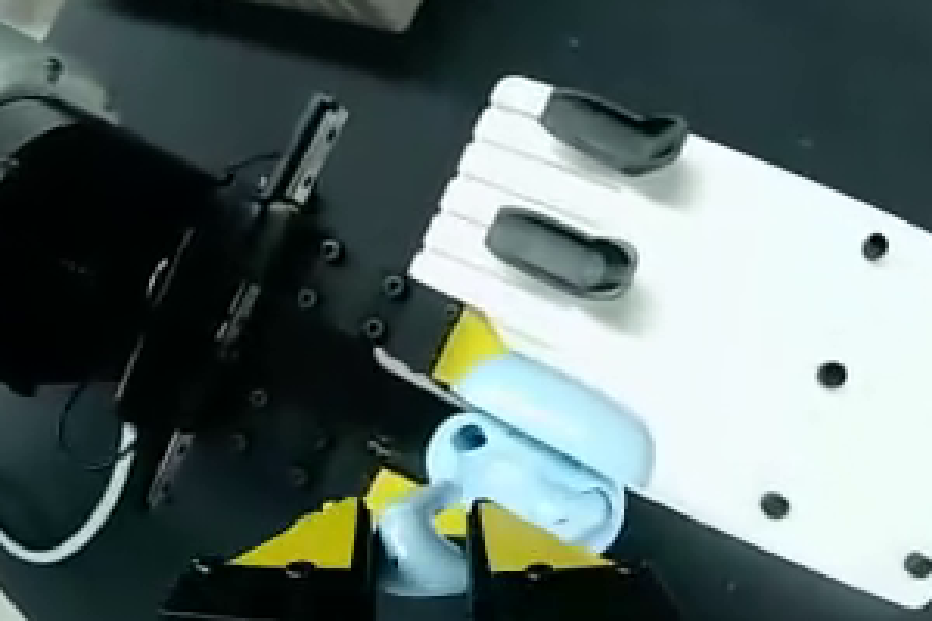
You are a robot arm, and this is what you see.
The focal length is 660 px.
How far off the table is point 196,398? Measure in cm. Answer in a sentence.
Its height is 15.5 centimetres.

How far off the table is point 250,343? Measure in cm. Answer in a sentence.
It's 15.2 centimetres up.

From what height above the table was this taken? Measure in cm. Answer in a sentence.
It's 30.1 centimetres up.

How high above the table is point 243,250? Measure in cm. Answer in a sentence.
It's 15.9 centimetres up.

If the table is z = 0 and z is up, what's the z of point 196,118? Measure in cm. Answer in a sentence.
Its height is 0.0 centimetres.

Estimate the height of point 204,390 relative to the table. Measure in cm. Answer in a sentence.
It's 15.4 centimetres up.

